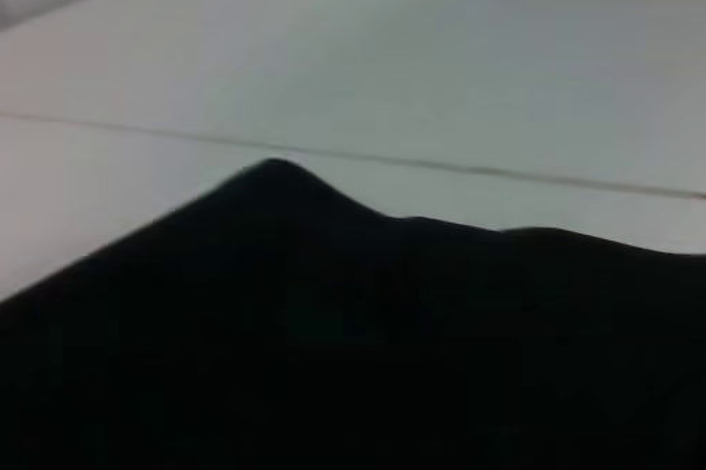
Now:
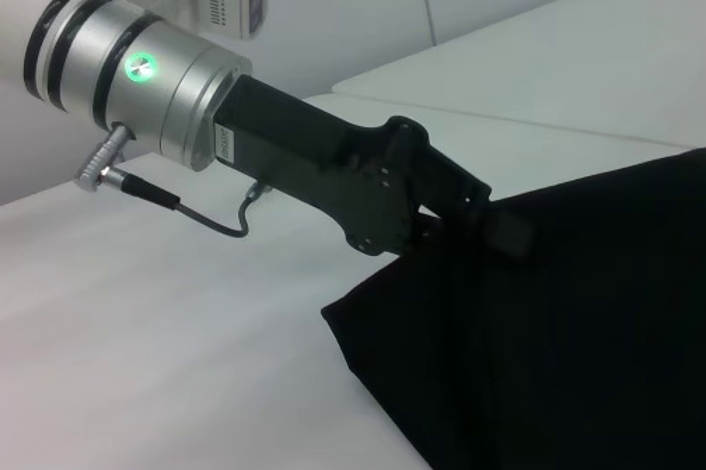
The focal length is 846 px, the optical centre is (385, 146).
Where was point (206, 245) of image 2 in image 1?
out of view
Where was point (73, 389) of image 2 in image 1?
out of view
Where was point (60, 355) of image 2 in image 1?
out of view
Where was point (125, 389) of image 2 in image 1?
out of view
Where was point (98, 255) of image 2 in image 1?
out of view
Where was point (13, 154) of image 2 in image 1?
out of view
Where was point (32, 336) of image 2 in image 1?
out of view
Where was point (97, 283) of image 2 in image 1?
out of view
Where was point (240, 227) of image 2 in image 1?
out of view
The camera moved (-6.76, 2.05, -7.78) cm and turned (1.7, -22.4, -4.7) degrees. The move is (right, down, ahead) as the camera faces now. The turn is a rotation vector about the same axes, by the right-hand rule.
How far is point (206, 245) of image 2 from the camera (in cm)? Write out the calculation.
In image 1: out of view, so can't triangulate
Depth by eye ≈ 57.0 cm
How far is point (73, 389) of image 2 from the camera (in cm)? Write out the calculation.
In image 1: out of view, so can't triangulate
Depth by eye ≈ 42.7 cm
